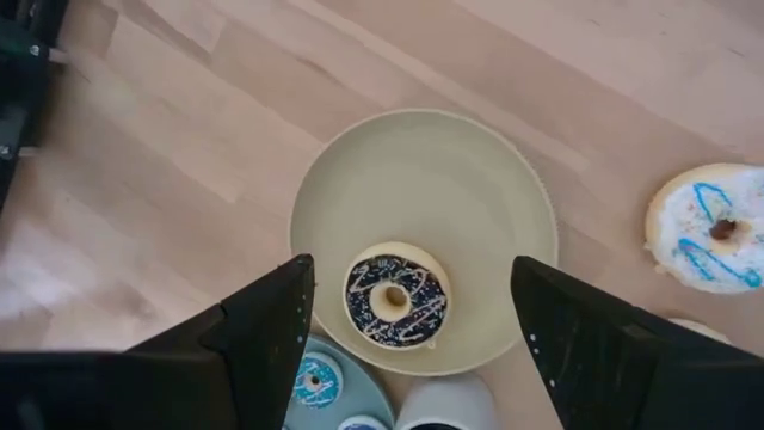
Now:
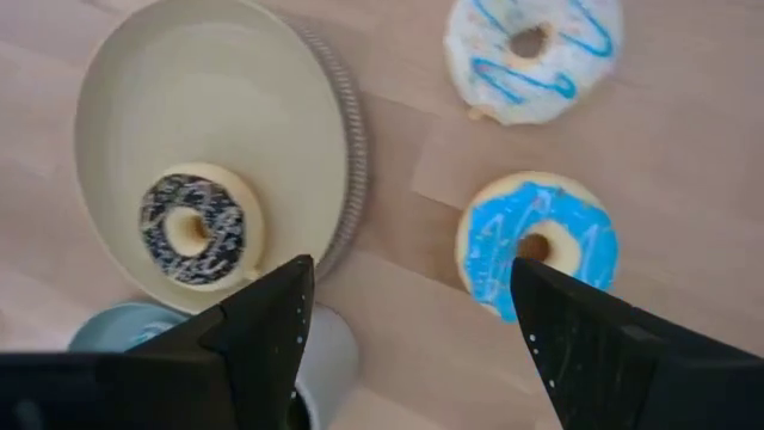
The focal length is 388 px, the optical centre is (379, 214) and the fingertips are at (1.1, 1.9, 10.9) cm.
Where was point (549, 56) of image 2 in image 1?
[743, 251]
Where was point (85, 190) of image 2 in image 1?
[292, 239]
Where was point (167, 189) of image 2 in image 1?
[385, 266]
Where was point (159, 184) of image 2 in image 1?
[375, 260]
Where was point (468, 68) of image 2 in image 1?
[676, 244]
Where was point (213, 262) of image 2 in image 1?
[409, 332]
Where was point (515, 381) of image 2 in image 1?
out of view
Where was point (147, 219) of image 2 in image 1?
[356, 284]
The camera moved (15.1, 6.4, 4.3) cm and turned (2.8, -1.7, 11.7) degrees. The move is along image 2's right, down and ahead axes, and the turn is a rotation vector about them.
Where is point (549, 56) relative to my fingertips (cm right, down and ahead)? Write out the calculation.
In image 1: (743, 251)
Lens distortion: small
Corrected for the turn = (743, 251) rotated by (-2.8, 1.7, -11.7) degrees = (768, 193)
Shift in x = 768 - 549 = 219 px
Pixels from centre = 768 - 379 = 389 px
Depth = (focal length * move right - pixels from centre * move ahead) / shift = (388 * 15.1 - 389 * 4.3) / 219 = (5858.8 - 1672.7) / 219 = 4186.1 / 219 = 19.1 cm
Right of the camera = (x - centre x) * depth / focal length = (549 - 379) * 19.1 / 388 = 8.4 cm
Down from the camera = (y - centre y) * depth / focal length = (56 - 214) * 19.1 / 388 = -7.8 cm
From the fingertips = (right, down, depth) - fingertips = (8.4, -7.8, 19.1) - (1.1, 1.9, 10.9) = (7.3, -9.7, 8.2) cm
Between the fingers? no
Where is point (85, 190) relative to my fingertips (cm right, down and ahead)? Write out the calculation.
In image 1: (292, 239)
Lens distortion: small
Corrected for the turn = (292, 239) rotated by (-2.8, 1.7, -11.7) degrees = (312, 274)
Shift in x = 312 - 85 = 227 px
Pixels from centre = 312 - 379 = -67 px
Depth = (focal length * move right - pixels from centre * move ahead) / shift = (388 * 15.1 - (-67) * 4.3) / 227 = (5858.8 - (-288.1)) / 227 = 6146.9 / 227 = 27.1 cm
Right of the camera: about -20.8 cm
Down from the camera: about -1.7 cm
From the fingertips = (right, down, depth) - fingertips = (-20.8, -1.7, 27.1) - (1.1, 1.9, 10.9) = (-21.9, -3.6, 16.2) cm
Between the fingers? no
